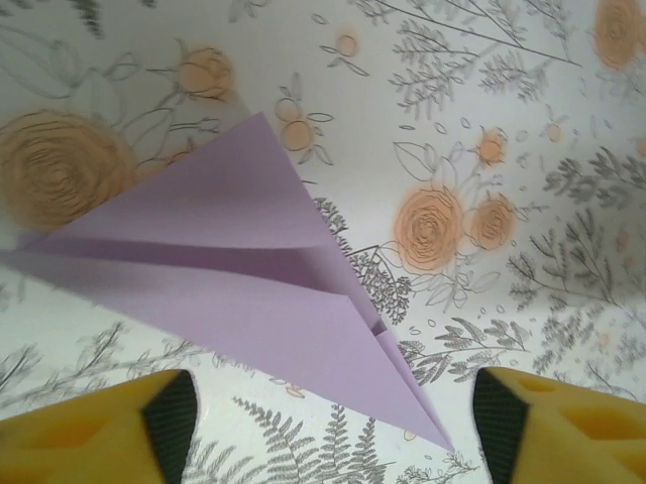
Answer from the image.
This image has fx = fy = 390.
(1) To point the jaws dead-on at the lilac paper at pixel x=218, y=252, how much should they move horizontally and vertically in the tool frame? Give it in centimetres.
Solution: left 4.2 centimeters / up 0.5 centimeters
(2) how much further does the gripper need to advance to be level with the lilac paper
Give it in centimetres.
Solution: 6.0 centimeters
